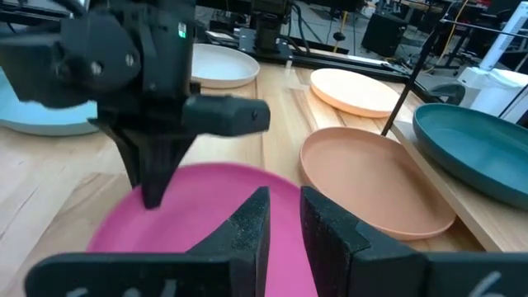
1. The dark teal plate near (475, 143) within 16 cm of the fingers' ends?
no
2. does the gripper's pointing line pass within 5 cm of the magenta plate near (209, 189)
no
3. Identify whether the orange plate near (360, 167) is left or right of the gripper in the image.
right
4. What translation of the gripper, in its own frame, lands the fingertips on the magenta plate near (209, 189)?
left 6.2 cm, then down 6.9 cm, then forward 13.2 cm
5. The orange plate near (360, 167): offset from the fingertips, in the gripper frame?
right 11.7 cm, then down 9.0 cm, then forward 22.8 cm
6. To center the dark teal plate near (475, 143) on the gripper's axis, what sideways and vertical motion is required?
right 27.4 cm, then down 6.1 cm
